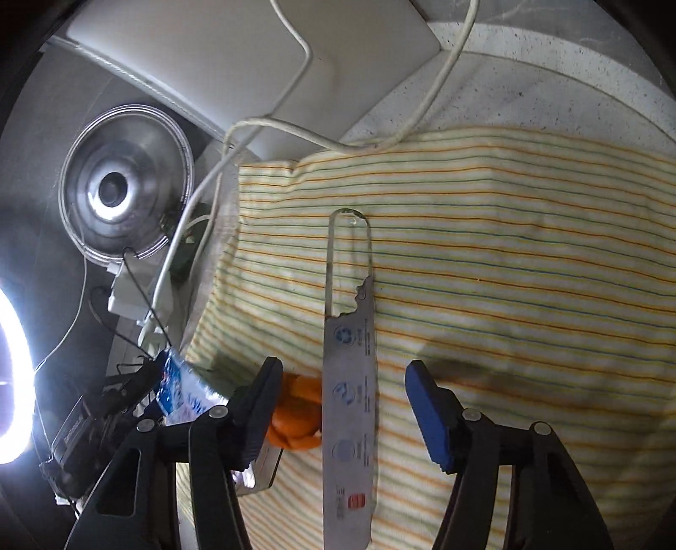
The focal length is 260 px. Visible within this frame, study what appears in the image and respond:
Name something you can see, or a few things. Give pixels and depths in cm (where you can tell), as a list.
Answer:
- ring light (13, 381)
- long torn toothbrush package (349, 402): 12.6 cm
- steel lid (123, 199)

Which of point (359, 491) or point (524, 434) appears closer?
point (524, 434)

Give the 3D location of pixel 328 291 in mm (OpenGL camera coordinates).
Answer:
(-7, 0, -168)

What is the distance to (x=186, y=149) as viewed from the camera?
13.99 inches

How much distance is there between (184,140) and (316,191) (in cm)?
34.1

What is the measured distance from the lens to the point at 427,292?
0.136 metres

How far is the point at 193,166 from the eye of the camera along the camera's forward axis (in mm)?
381

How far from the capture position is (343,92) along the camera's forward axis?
0.205 meters

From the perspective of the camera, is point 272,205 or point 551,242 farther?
point 272,205

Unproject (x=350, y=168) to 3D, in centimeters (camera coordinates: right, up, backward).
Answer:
(0.8, 9.9, -19.2)

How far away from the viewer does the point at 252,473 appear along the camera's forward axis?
0.114 meters

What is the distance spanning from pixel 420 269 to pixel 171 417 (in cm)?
21.6

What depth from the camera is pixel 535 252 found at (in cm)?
10.7

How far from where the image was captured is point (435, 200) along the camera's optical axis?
14.7 centimetres

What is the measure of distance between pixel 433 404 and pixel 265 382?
64 millimetres

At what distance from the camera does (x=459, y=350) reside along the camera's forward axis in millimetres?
118

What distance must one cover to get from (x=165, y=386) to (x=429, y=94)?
1.033 ft

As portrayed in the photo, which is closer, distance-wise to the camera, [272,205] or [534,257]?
[534,257]
